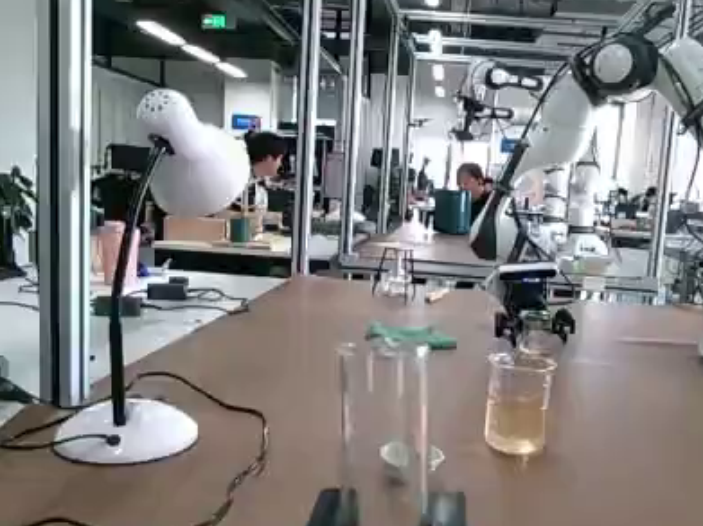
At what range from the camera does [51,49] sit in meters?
0.786

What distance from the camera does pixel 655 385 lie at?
41.10 inches

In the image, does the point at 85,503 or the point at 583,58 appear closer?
the point at 85,503

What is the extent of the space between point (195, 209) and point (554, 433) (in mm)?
490

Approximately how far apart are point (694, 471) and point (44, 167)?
780 mm

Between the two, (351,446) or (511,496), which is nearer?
(351,446)

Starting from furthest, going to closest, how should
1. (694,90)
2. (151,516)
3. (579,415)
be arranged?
1. (694,90)
2. (579,415)
3. (151,516)

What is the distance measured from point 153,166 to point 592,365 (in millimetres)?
783

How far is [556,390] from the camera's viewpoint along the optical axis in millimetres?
990

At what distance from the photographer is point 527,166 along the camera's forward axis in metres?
1.369

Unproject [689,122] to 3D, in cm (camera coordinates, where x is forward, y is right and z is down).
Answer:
(120.8, 60.9, -25.4)

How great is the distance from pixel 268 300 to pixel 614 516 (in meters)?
1.129

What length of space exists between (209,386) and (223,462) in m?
0.256

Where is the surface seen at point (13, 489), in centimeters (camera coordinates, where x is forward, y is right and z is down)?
(62.8, -29.1, 19.7)

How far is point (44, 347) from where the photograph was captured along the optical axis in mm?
835

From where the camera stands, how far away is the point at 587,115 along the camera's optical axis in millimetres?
1324

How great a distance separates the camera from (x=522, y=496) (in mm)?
636

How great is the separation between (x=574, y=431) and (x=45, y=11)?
0.752 m

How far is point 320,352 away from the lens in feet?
3.829

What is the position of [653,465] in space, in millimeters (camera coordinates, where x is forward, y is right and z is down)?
(719, 329, 222)

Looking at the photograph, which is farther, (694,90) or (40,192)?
(694,90)

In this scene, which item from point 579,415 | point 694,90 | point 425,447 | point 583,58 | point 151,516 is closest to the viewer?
point 425,447

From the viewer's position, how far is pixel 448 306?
1.672 meters
